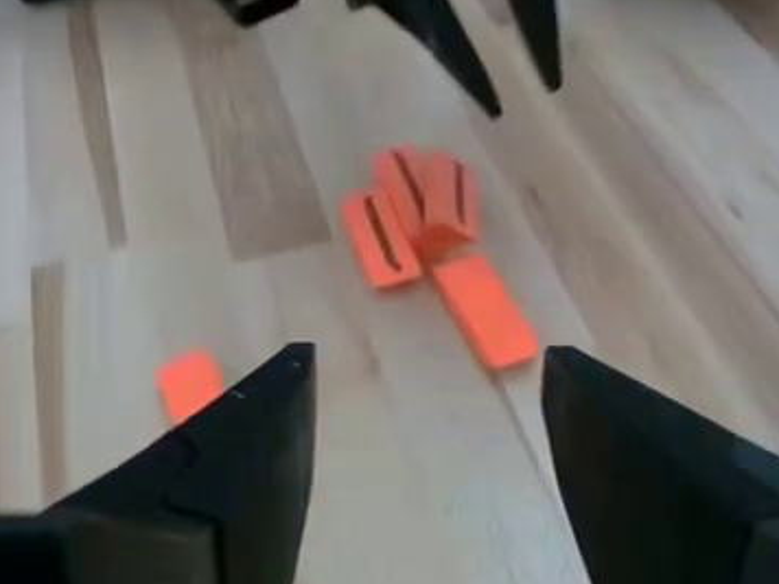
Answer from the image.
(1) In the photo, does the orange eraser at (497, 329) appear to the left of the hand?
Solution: no
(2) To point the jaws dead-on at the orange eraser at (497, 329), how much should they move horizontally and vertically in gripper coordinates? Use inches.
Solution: right by 1.6 in and down by 2.8 in
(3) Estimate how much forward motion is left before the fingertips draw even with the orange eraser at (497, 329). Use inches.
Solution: 6.2 in
